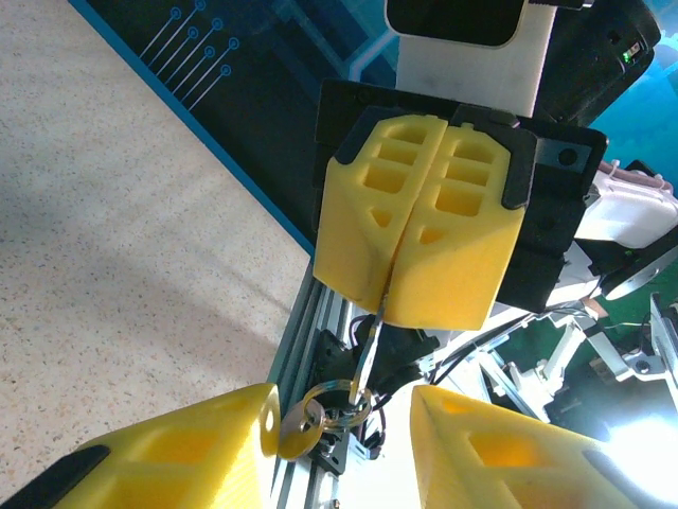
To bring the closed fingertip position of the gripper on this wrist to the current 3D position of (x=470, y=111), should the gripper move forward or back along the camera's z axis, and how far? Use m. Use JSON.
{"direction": "forward", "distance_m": 0.040}

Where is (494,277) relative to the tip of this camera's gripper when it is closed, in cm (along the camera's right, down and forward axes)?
(3.5, -2.9, 0.3)

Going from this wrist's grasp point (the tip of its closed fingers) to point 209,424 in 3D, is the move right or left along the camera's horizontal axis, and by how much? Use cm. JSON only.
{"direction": "left", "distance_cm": 2.4}

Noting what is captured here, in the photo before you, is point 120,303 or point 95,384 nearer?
point 95,384

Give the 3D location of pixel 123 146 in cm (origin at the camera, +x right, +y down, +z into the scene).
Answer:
(-25.7, -12.7, 48.7)

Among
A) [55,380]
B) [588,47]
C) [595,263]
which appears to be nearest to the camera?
[588,47]

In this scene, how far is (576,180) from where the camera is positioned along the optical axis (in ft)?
0.467

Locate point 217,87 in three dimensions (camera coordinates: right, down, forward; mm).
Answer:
(-204, -280, 690)

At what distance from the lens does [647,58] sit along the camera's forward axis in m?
0.191

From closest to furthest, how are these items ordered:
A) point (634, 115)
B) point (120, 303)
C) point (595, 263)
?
point (120, 303) < point (595, 263) < point (634, 115)

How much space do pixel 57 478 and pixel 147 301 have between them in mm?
347

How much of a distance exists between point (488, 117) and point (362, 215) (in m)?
0.067

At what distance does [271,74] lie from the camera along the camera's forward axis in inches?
26.49

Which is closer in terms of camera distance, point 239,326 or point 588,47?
point 588,47

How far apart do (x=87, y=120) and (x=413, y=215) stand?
1.639 feet

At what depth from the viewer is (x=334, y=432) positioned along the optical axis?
468 millimetres

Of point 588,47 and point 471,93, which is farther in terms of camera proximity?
point 588,47

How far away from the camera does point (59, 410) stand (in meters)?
0.265

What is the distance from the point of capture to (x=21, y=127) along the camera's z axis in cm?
38.2

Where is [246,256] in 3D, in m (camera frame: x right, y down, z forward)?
(-0.125, 0.003, 0.557)

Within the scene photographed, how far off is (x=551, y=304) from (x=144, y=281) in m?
0.414

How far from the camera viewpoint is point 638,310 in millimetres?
770

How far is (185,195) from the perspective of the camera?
0.529 metres

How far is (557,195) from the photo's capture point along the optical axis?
0.475ft

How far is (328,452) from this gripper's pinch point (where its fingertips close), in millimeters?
384

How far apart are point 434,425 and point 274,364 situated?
1.363 ft

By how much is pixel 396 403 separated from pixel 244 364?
31.5cm
